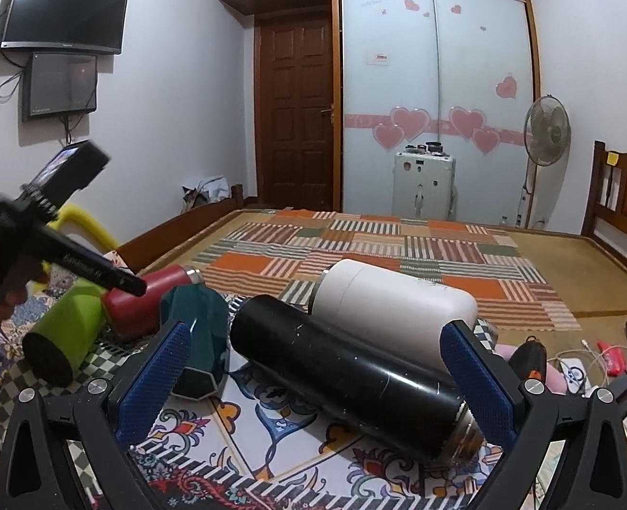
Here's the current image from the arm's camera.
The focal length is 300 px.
<question>Quick one: depth of the spot at 392,280?
(A) 11.3cm
(B) 23.8cm
(C) 105.5cm
(D) 50.1cm</question>
<answer>(B) 23.8cm</answer>
<question>Quick one: depth of the spot at 202,110?
(A) 196.6cm
(B) 108.4cm</question>
<answer>(A) 196.6cm</answer>
<question>Quick one: depth of the spot at 464,341?
(A) 9.6cm
(B) 18.1cm
(C) 5.1cm</question>
<answer>(A) 9.6cm</answer>
<question>Quick one: depth of the spot at 504,382?
(A) 7.0cm
(B) 4.2cm</question>
<answer>(A) 7.0cm</answer>
<question>Quick one: depth of the spot at 375,166?
(A) 392.5cm
(B) 55.1cm
(C) 106.1cm
(D) 204.0cm</question>
<answer>(D) 204.0cm</answer>
